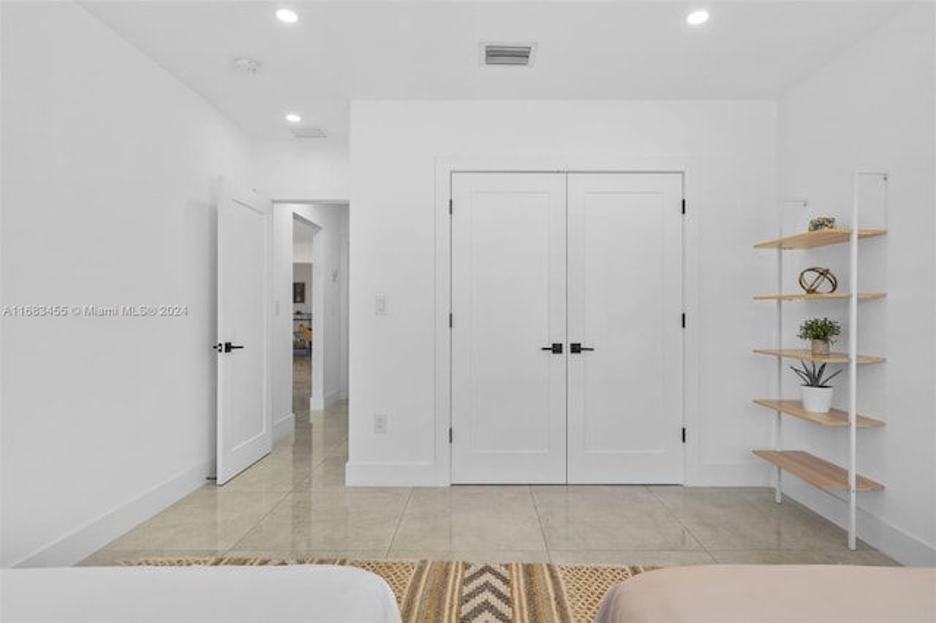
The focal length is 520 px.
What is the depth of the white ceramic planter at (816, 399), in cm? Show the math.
Endpoints: (801, 399), (832, 399)
Real size ≈ 17.0 cm
Size in the image = 832 - 801 = 31 px
Distance = focal length * real size / size in the image = 520 * 17.0 / 31 = 285.2 cm
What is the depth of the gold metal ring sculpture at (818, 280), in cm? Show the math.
Endpoints: (797, 280), (838, 280)
Real size ≈ 23.3 cm
Size in the image = 838 - 797 = 41 px
Distance = focal length * real size / size in the image = 520 * 23.3 / 41 = 295.5 cm
